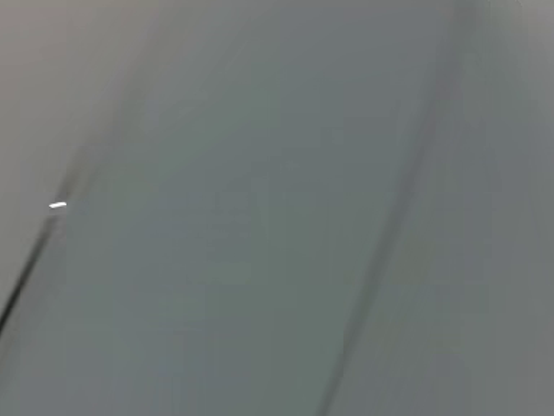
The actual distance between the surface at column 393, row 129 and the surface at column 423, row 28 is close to 3.3 inches.
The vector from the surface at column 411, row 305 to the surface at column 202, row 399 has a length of 7.3 inches.
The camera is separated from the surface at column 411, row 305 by 22.7 inches.
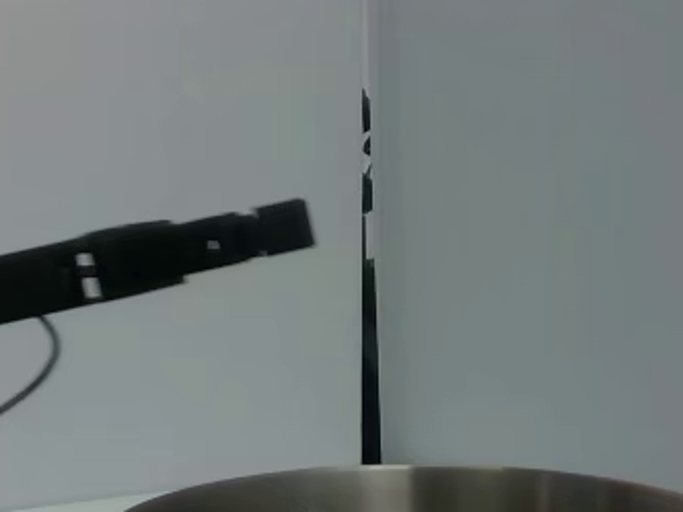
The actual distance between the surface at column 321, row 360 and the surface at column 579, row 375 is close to 9.8 inches.
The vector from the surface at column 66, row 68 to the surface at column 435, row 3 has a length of 10.8 inches.
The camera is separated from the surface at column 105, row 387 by 35.8 inches.
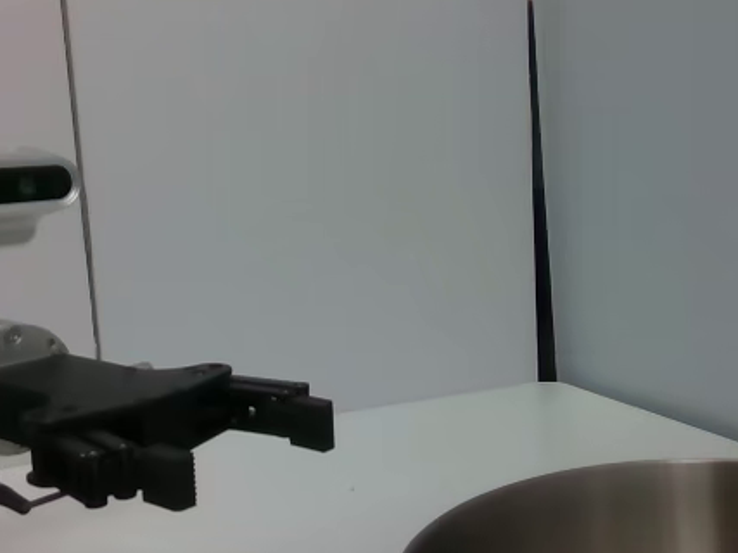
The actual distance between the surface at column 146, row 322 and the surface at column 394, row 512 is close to 12.3 inches.
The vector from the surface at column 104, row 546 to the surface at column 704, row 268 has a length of 19.0 inches.
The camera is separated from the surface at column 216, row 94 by 34.9 inches.
